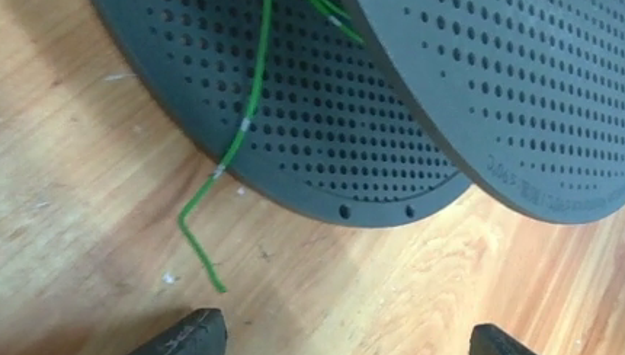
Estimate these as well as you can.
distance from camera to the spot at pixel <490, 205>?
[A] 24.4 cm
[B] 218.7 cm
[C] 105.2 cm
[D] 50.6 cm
[A] 24.4 cm
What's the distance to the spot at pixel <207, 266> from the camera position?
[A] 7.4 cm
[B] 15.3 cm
[B] 15.3 cm
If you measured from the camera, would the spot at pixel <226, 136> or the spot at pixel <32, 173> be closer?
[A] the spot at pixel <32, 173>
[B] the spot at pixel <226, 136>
[A] the spot at pixel <32, 173>
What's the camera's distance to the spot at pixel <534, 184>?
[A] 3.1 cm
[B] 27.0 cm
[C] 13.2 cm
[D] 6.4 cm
[C] 13.2 cm
